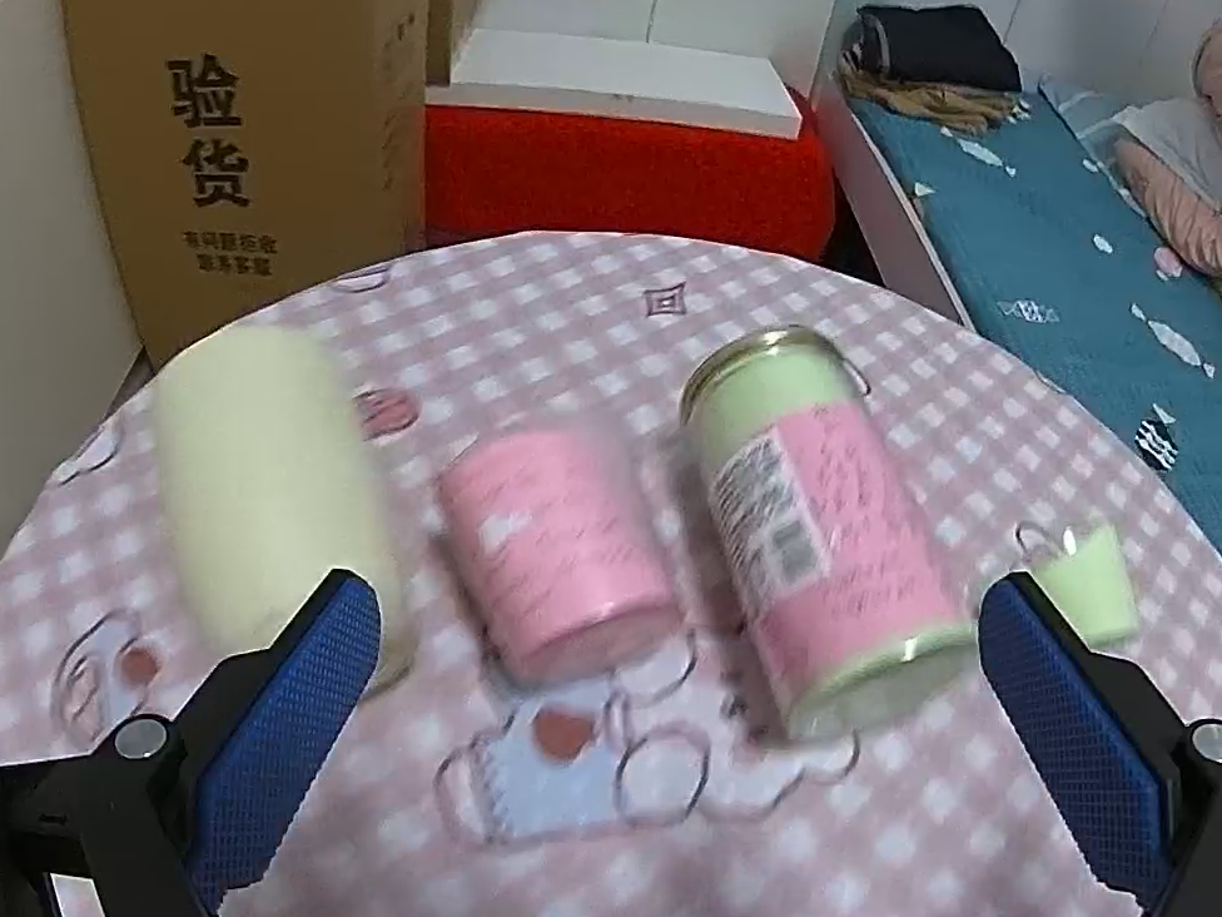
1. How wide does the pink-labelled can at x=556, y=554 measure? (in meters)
0.061
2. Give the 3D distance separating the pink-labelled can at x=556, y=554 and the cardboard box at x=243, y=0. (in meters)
0.835
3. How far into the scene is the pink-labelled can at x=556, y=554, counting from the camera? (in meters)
0.213
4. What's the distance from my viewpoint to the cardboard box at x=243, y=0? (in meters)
0.715
